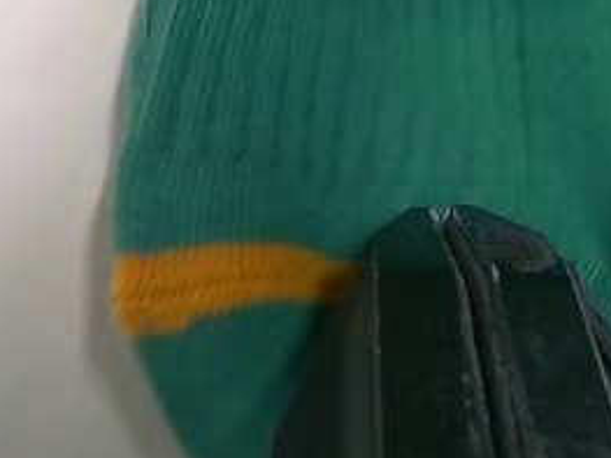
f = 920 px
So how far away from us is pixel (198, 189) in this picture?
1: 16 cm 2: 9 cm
2
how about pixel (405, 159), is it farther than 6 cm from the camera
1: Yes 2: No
1
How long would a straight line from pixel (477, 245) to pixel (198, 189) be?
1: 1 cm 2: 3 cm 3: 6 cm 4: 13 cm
2
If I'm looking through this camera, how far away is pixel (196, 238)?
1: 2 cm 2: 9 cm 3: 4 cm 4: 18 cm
2
